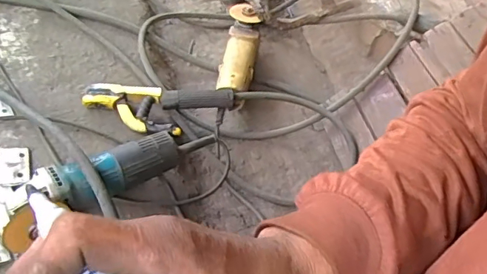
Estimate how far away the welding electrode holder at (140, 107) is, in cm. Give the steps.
Edge pixels: (80, 98), (235, 107)
Real size ≈ 26.0 cm
Apparent size = √((235 - 80)² + (107 - 98)²) = 155 px
Focal length ≈ 470 px
Depth = focal length × real size / apparent size = 470 × 26.0 / 155 = 78.8 cm
